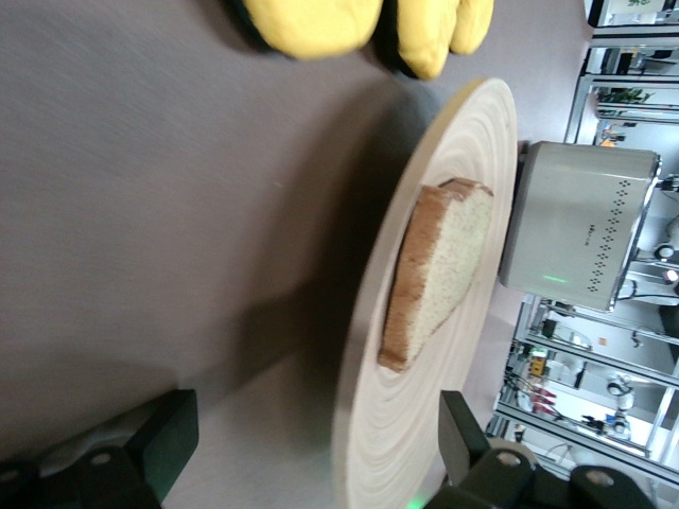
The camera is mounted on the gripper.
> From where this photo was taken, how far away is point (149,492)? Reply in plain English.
Point (149,492) sits about 8.6 cm away.
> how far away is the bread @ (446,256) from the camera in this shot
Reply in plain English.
19.2 cm, roughly.
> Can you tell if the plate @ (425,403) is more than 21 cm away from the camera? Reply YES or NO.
YES.
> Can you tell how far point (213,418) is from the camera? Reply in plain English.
I'd say 15.9 cm.
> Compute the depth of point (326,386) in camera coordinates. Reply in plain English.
Point (326,386) sits about 23.8 cm away.
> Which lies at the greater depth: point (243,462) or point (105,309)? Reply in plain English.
Probably point (243,462).
